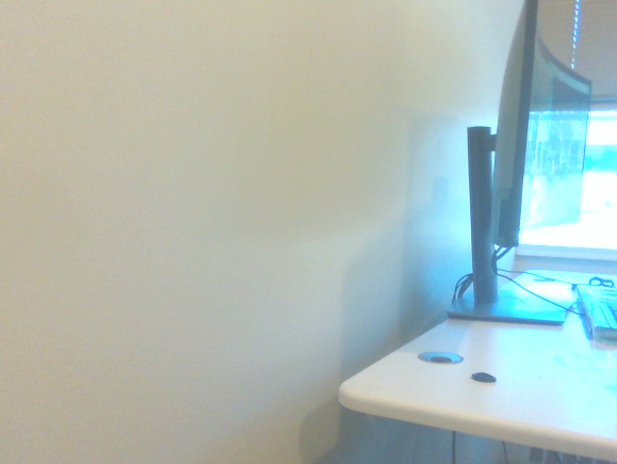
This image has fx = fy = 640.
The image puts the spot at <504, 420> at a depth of 0.715 m.
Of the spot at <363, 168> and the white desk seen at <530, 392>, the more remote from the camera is the spot at <363, 168>.
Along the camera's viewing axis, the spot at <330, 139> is 0.940 m out.
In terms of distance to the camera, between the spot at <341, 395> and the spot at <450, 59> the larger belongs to the spot at <450, 59>.
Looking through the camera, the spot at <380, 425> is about 1.214 m away.
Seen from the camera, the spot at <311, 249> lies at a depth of 0.915 m.
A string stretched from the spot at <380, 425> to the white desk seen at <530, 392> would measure 0.453 m.
